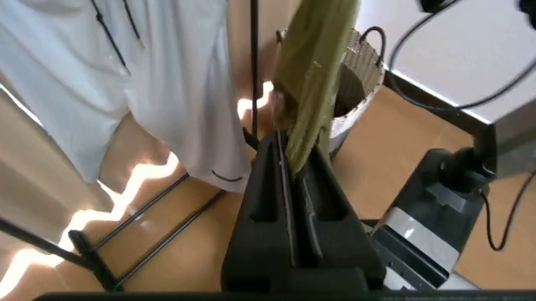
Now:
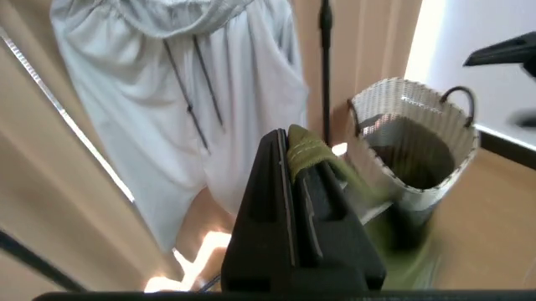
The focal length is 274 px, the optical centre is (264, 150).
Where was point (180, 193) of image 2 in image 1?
[100, 119]
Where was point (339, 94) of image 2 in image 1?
[270, 27]
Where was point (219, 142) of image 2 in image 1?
[137, 61]
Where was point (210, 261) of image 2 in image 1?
[140, 191]
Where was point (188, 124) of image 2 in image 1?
[101, 37]
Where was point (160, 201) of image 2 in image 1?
[76, 126]
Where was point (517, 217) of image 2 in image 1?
[407, 146]
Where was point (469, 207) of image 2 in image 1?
[375, 138]
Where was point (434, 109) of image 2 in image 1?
[354, 49]
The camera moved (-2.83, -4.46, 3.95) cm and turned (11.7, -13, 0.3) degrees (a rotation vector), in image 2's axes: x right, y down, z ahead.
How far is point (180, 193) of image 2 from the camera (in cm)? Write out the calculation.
In image 1: (100, 119)
Lens distortion: small
Corrected for the turn = (100, 119) rotated by (-11.7, 13, -0.3) degrees = (176, 176)
Disparity in y = 176 - 193 = -17 px
Pixels from centre = 176 - 150 = 26 px
Depth = (focal length * move down - pixels from centre * move ahead) / disparity = (274 * (-4.46) - 26 * 3.95) / (-17) = (-1222.04 - 102.7) / (-17) = -1324.74 / (-17) = 77.9 cm
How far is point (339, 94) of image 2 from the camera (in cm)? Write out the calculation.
In image 1: (270, 27)
Lens distortion: small
Corrected for the turn = (270, 27) rotated by (-11.7, 13, -0.3) degrees = (331, 87)
Disparity in x = 331 - 339 = -8 px, too small to triangulate
Estimated depth ≈ 109.9 cm
